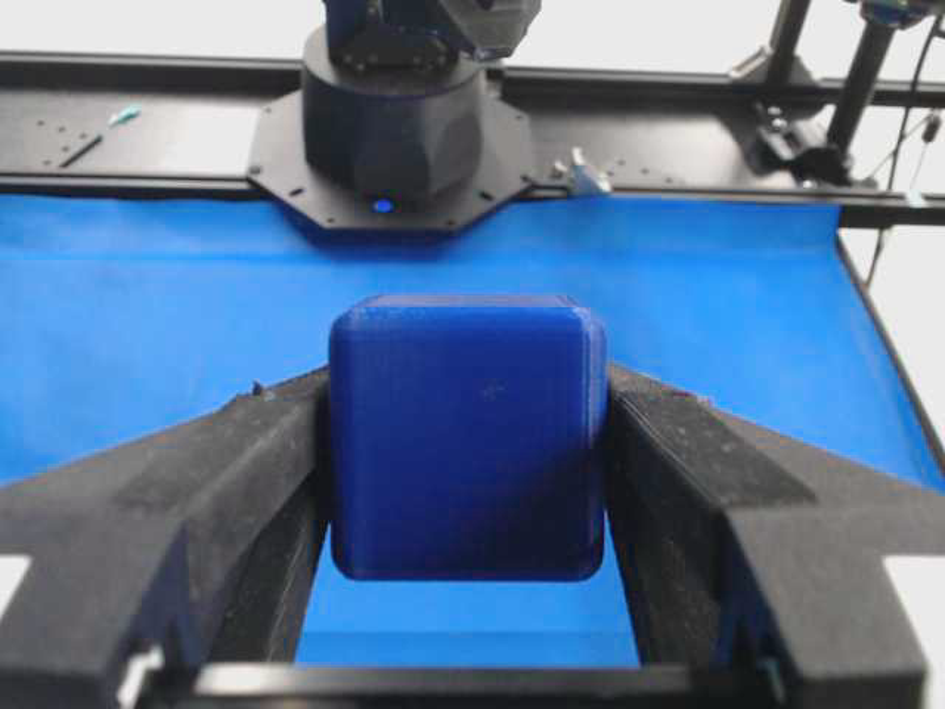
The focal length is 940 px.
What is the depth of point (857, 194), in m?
0.67
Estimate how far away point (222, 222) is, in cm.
62.0
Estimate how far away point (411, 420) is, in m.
0.15
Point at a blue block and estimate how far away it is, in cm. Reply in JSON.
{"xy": [470, 398], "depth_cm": 14.8}
